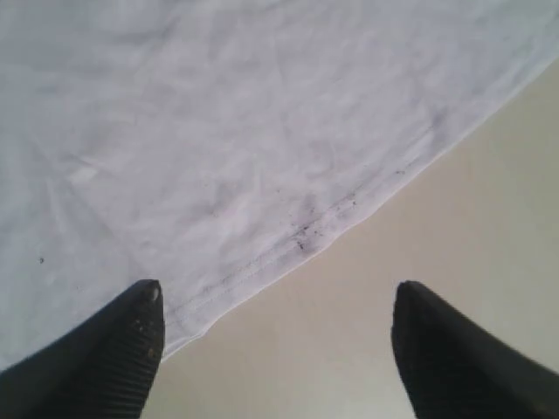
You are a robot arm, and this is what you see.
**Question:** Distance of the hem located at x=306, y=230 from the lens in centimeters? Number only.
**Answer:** 29.3

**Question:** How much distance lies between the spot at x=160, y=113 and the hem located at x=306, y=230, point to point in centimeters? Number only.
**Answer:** 12.2

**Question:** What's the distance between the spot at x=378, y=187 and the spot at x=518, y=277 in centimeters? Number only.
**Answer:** 13.5

